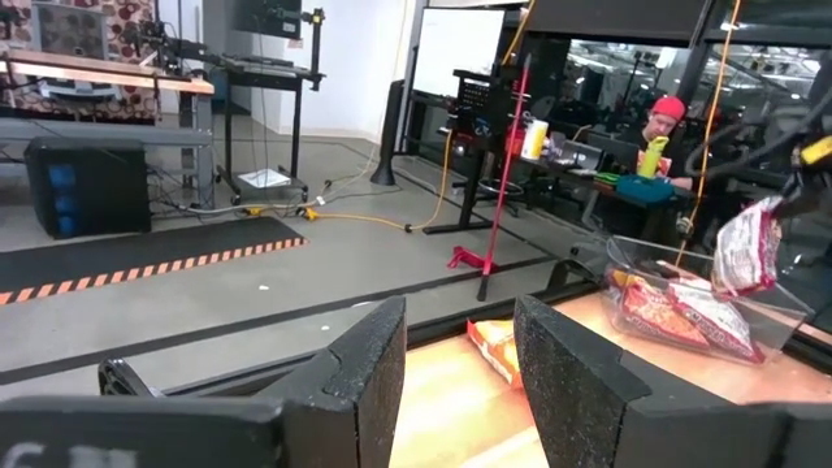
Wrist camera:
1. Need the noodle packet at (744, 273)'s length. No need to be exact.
11cm
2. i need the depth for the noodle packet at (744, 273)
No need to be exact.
53cm
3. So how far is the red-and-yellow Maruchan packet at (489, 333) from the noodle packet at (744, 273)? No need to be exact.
34cm
